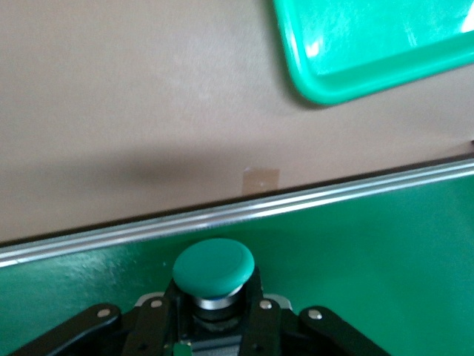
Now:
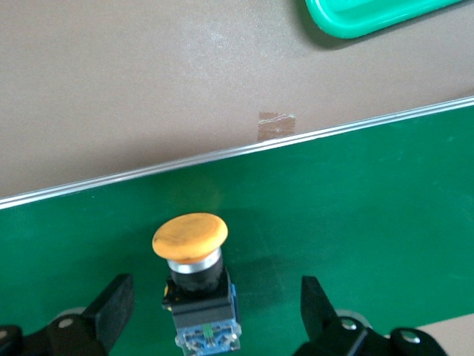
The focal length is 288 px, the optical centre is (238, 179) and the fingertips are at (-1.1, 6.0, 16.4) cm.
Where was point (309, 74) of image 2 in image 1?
[293, 132]
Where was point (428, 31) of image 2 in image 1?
[406, 96]
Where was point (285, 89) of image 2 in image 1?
[270, 145]
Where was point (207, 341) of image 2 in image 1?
out of view
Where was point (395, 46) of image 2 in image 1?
[376, 108]
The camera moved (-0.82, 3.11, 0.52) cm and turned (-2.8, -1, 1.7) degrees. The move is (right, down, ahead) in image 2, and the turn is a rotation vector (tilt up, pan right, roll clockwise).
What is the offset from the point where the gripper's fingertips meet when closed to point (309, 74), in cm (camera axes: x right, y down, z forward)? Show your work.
Same point in image 1: (293, 132)
Lens distortion: small
With the camera's turn undone = (293, 132) rotated by (2.8, 1, -1.7) degrees = (297, 116)
Parallax in y = 116 - 74 = 42 px
Pixels from centre = 116 - 179 = -63 px
Depth = (focal length * move down - pixels from centre * move ahead) / parallax = (288 * 3.11 - (-63) * 0.52) / 42 = (895.68 - (-32.76)) / 42 = 928.44 / 42 = 22.1 cm
Right of the camera = (x - centre x) * depth / focal length = (309 - 238) * 22.1 / 288 = 5.4 cm
Down from the camera = (y - centre y) * depth / focal length = (74 - 179) * 22.1 / 288 = -8.1 cm
Offset = (right, down, depth) - fingertips = (5.4, -8.1, 22.1) - (-1.1, 6.0, 16.4) = (6.5, -14.1, 5.7) cm
Between the fingers? no
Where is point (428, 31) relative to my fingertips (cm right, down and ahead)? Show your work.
Same point in image 1: (406, 96)
Lens distortion: small
With the camera's turn undone = (406, 96) rotated by (2.8, 1, -1.7) degrees = (413, 74)
Parallax in y = 74 - 31 = 43 px
Pixels from centre = 74 - 179 = -105 px
Depth = (focal length * move down - pixels from centre * move ahead) / parallax = (288 * 3.11 - (-105) * 0.52) / 43 = (895.68 - (-54.6)) / 43 = 950.28 / 43 = 22.1 cm
Right of the camera: about 14.8 cm
Down from the camera: about -11.5 cm
Offset = (right, down, depth) - fingertips = (14.8, -11.5, 22.1) - (-1.1, 6.0, 16.4) = (15.9, -17.5, 5.7) cm
Between the fingers? no
